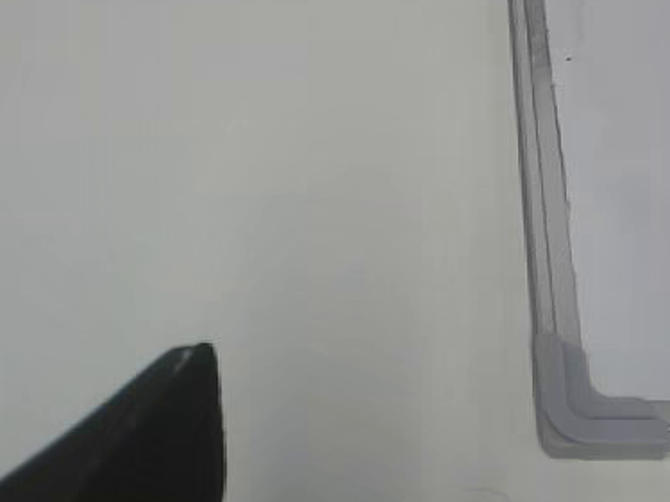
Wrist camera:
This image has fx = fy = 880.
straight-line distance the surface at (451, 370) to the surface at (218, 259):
12 centimetres
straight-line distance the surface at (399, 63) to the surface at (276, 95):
7 centimetres
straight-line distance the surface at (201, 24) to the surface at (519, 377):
28 centimetres
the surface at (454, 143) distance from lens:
44 centimetres
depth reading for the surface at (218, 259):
41 centimetres
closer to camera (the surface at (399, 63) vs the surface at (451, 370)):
The surface at (451, 370)
